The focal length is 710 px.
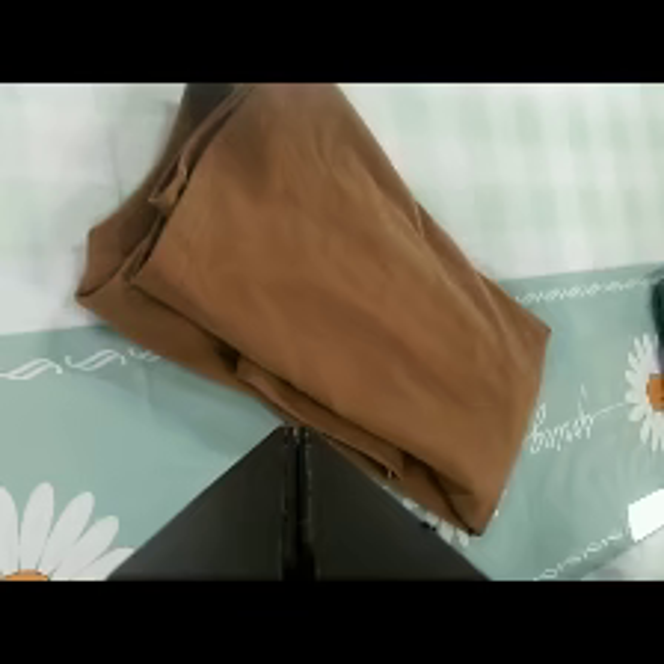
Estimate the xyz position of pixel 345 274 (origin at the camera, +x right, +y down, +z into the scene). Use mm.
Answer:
(22, -42, 430)

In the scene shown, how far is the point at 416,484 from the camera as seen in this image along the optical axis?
489 millimetres

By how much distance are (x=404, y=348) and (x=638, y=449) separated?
347 millimetres

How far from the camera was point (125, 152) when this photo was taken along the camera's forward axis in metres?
0.39

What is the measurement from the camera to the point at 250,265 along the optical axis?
393 mm

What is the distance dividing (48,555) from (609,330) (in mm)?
532

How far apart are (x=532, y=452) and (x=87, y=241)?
38.6cm

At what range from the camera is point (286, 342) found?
406 mm

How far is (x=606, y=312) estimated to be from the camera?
667 mm

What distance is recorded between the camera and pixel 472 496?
49.2 cm

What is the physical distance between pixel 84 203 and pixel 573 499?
1.512 feet

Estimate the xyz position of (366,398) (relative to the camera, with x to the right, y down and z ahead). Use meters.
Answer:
(0.035, 0.034, 0.442)

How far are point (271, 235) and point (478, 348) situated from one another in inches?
7.07

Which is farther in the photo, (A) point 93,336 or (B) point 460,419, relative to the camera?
(B) point 460,419

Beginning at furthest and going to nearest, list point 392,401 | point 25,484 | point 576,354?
1. point 576,354
2. point 392,401
3. point 25,484

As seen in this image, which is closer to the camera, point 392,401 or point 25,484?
point 25,484

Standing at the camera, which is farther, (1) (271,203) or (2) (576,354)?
(2) (576,354)

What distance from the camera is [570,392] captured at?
0.62 metres

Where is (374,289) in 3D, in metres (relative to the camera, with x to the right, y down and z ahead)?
(0.041, -0.034, 0.444)

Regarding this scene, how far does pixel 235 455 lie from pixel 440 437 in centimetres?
14.5

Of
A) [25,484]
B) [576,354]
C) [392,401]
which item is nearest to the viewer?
[25,484]

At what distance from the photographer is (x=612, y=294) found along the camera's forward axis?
2.221 ft

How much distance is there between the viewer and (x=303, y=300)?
1.358 ft
